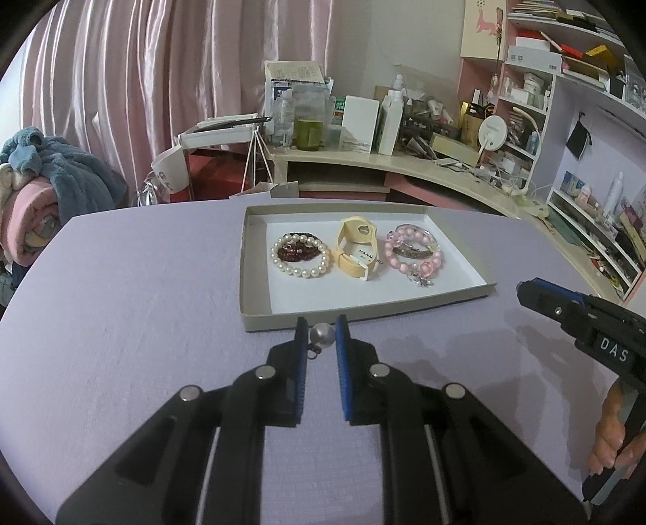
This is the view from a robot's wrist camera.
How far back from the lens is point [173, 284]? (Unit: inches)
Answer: 9.6 inches
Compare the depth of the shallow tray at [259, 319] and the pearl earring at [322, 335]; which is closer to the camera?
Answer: The pearl earring
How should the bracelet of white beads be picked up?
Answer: Gently, without stretching it
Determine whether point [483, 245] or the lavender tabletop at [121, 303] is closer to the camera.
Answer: The lavender tabletop at [121, 303]
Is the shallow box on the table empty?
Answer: No, it holds jewelry
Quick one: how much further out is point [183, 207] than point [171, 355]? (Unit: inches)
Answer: 7.6 inches
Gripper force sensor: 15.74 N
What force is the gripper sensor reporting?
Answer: The gripper force sensor reports 15.74 N.
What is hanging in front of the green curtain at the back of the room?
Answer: The curtain is pink, not green
